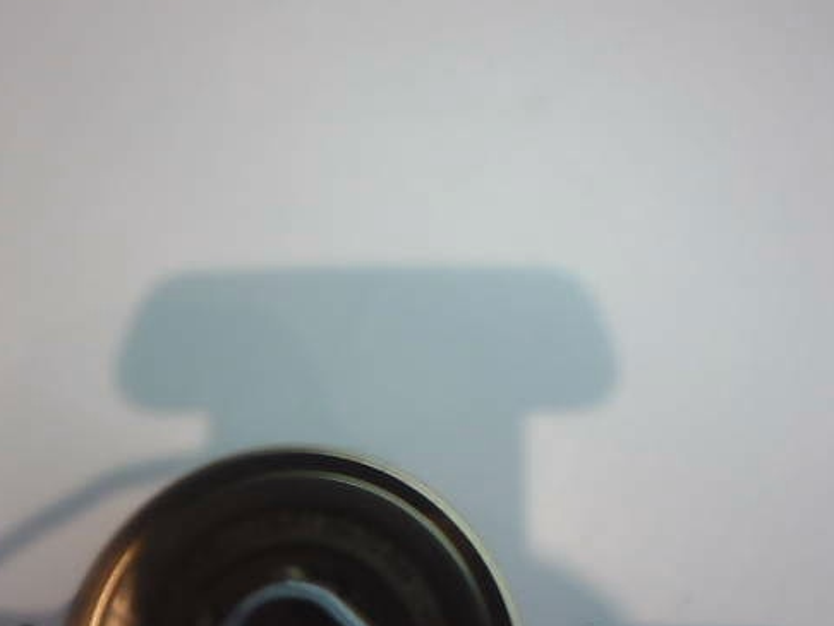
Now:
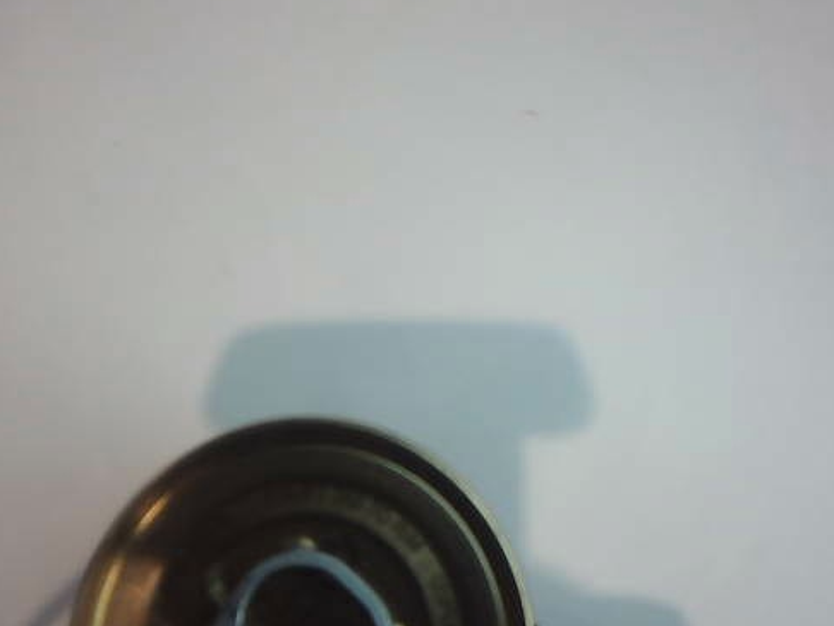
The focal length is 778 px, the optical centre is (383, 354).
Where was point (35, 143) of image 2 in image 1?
out of view
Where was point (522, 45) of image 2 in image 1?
out of view
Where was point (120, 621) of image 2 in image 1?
moved
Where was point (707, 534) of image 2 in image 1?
out of view
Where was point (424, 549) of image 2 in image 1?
moved
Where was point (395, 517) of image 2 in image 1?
moved
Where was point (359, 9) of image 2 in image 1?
out of view
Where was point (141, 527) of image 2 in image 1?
moved
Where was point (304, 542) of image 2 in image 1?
moved
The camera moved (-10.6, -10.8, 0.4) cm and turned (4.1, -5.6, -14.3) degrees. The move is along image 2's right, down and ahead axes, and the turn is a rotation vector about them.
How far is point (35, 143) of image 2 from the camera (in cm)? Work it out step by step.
Match in image 1: out of view, so can't triangulate
Depth ≈ 20.1 cm
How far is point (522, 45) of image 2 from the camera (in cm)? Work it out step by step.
Match in image 1: out of view, so can't triangulate
Depth ≈ 19.4 cm
